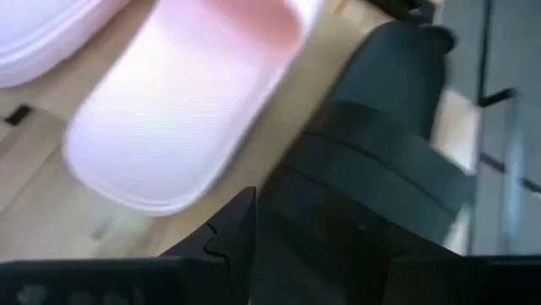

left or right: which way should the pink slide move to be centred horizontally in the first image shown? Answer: right
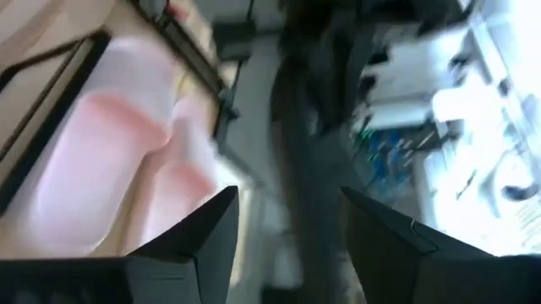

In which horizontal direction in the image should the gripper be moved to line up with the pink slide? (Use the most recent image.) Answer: left
